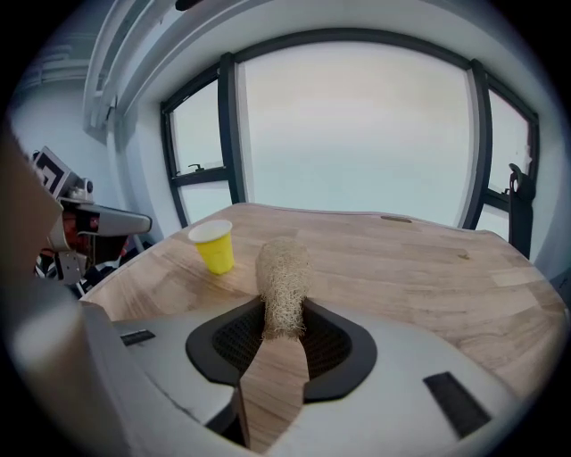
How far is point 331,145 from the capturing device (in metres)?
0.658

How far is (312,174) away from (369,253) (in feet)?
2.092

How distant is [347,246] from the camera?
0.269 m

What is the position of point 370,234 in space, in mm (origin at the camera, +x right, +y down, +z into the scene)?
(217, 17, 308)

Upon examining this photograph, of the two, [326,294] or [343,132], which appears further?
[343,132]

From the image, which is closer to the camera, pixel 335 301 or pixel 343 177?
pixel 335 301

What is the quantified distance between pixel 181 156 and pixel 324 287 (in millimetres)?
1568

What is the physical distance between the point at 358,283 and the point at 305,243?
0.452 feet

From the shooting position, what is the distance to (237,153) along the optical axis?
807 mm

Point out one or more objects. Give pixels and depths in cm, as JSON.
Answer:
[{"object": "tan loofah scrubber", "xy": [284, 277], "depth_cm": 10.0}]

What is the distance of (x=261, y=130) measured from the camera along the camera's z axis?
2.424ft

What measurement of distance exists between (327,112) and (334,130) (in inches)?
4.45

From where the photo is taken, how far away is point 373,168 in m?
0.632

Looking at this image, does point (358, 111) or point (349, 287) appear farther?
point (358, 111)

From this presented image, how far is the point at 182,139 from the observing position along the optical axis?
93.4cm

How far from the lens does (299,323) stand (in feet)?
0.261

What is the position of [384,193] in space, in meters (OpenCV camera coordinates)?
(0.578, -0.201, 0.663)

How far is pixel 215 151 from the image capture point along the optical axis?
0.887 m
